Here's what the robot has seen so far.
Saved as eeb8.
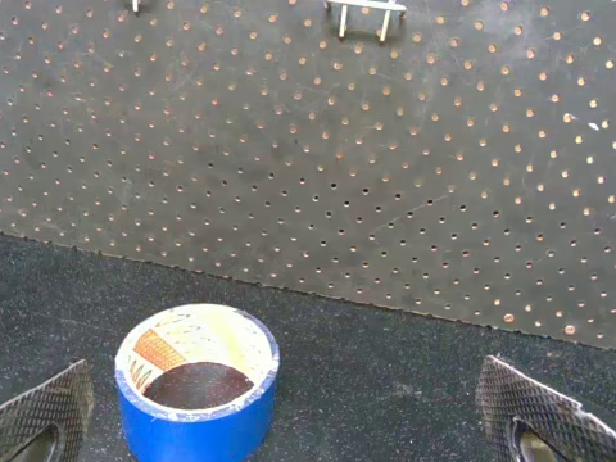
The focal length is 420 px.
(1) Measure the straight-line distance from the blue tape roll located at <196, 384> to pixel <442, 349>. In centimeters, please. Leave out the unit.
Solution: 19.1
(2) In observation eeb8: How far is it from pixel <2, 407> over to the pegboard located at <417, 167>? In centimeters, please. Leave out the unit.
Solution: 30.2
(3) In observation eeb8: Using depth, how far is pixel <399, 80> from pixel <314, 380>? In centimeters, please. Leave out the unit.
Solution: 22.1
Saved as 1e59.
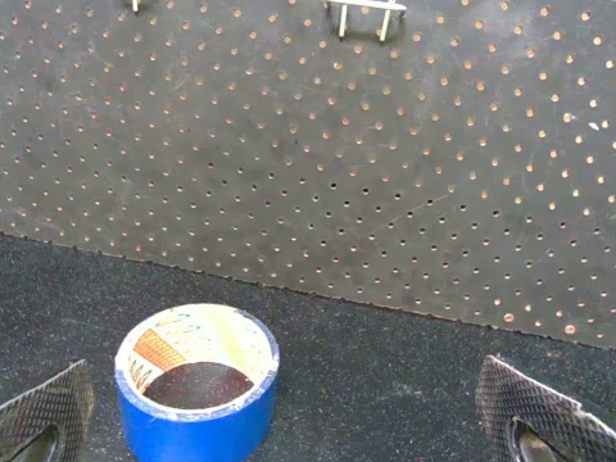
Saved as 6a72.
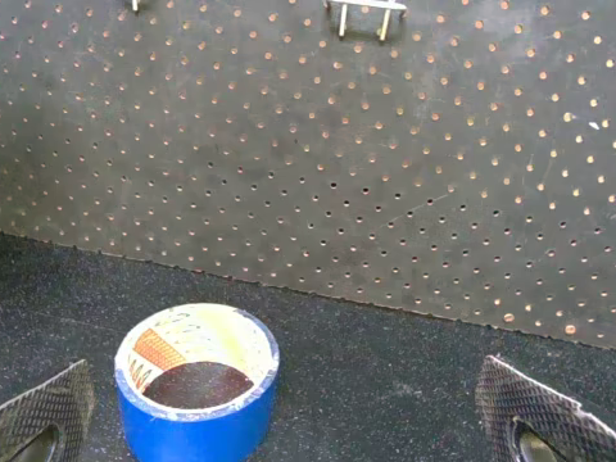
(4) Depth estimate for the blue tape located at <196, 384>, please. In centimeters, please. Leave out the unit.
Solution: 27.2
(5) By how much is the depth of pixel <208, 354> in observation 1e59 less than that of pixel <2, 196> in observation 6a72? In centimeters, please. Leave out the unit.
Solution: 10.0
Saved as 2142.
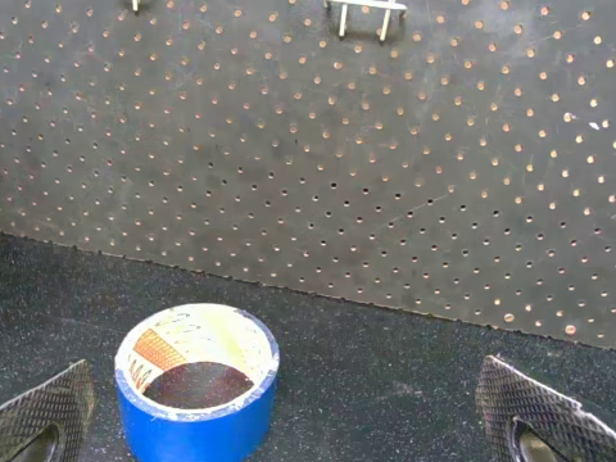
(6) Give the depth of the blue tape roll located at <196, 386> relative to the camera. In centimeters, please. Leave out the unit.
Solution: 27.2
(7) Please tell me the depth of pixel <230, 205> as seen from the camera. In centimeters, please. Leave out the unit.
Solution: 35.7
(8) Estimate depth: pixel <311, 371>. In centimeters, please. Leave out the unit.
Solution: 29.9
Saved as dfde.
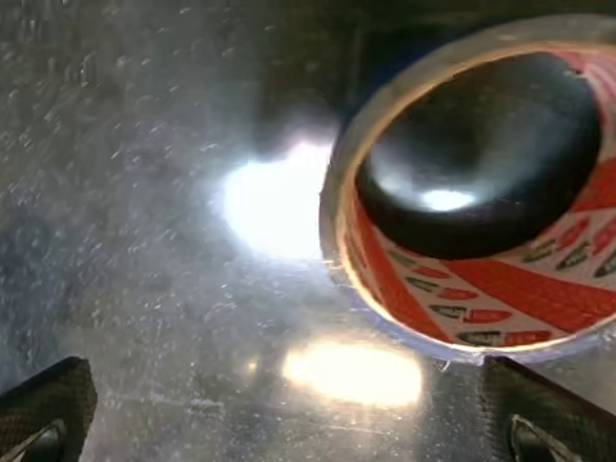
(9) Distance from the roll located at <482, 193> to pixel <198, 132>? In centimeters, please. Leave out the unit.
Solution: 10.4
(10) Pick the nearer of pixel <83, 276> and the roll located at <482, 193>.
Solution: roll located at <482, 193>
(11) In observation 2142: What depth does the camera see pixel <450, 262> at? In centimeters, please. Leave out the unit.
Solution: 35.3
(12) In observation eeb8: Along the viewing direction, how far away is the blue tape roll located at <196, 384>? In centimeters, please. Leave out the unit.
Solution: 27.3
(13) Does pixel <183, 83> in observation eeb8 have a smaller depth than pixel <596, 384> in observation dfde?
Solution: No.
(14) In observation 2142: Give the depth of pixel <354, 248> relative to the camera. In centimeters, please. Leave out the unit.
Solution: 35.8
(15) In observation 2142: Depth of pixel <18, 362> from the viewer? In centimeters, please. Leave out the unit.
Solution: 27.0
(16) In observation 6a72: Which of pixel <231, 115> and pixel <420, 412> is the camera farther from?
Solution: pixel <231, 115>
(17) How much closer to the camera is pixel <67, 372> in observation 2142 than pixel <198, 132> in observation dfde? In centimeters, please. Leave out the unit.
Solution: 7.2
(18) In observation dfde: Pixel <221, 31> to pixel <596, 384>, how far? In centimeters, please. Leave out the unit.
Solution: 19.9
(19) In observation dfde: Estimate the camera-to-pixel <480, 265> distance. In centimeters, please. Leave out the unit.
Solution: 15.1
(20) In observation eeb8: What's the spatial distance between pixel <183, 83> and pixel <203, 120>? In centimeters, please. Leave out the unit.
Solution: 3.0
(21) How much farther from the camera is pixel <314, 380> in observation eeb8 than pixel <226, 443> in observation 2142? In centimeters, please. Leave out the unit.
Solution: 8.1
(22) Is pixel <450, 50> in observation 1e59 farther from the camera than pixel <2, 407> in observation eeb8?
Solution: Yes.
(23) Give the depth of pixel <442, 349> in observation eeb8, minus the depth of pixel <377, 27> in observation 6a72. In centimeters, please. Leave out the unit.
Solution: 4.7
